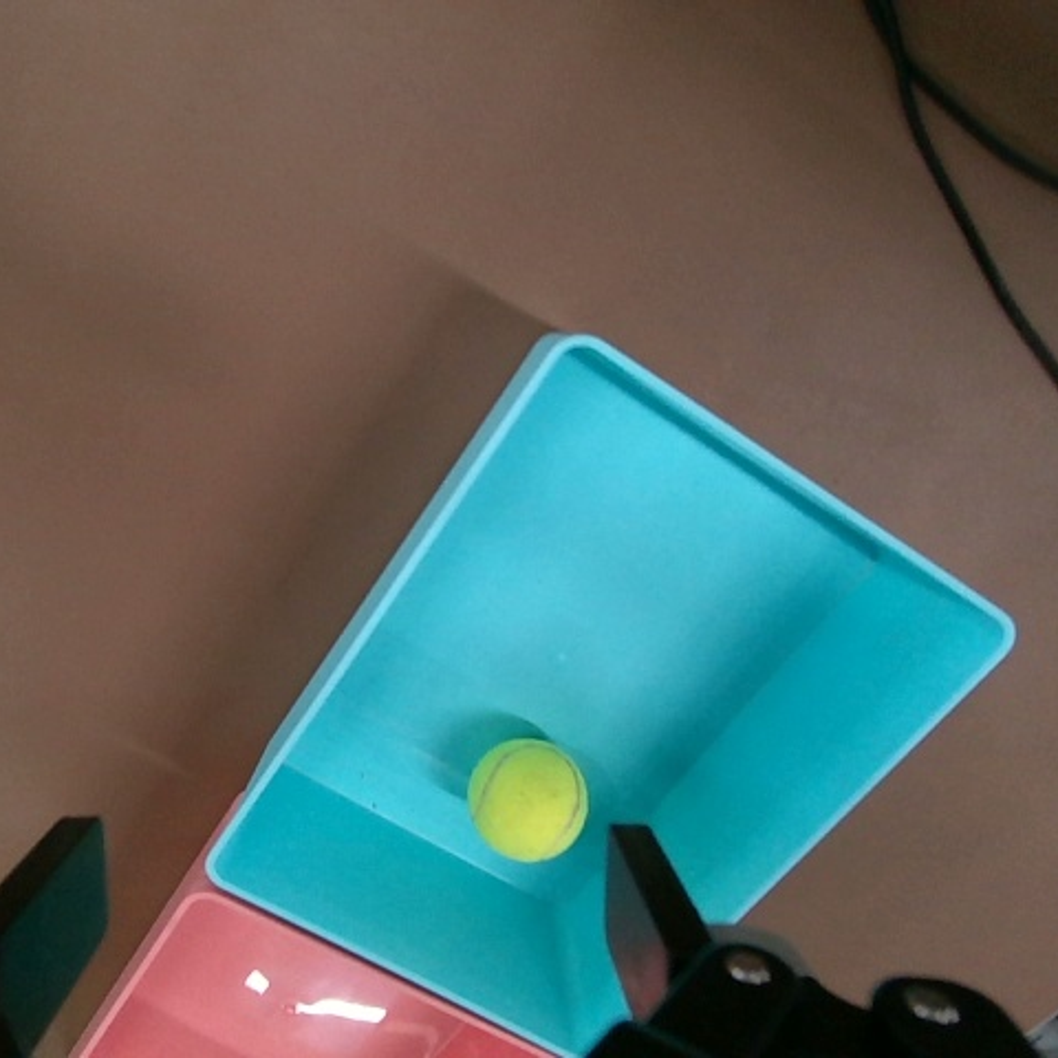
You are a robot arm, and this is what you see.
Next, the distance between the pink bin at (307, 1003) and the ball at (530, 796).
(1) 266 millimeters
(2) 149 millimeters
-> 1
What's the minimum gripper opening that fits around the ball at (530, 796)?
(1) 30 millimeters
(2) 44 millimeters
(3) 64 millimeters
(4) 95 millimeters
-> 3
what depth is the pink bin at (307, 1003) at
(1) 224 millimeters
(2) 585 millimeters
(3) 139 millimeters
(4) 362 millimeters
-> 2
